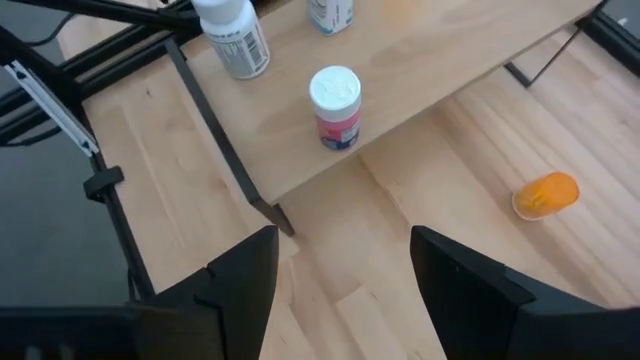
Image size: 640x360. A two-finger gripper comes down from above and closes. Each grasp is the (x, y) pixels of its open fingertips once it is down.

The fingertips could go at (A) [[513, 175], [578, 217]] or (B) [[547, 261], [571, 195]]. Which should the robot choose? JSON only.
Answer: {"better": "A", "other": "slips"}

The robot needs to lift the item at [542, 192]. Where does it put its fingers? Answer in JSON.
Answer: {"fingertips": [[529, 172], [562, 219]]}

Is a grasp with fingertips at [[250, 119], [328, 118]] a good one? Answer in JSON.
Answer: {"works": false, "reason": "finger_hits_object"}

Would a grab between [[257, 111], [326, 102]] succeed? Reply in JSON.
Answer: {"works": false, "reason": "finger_hits_object"}

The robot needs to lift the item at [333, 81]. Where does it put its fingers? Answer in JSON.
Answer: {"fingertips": [[301, 113], [373, 106]]}

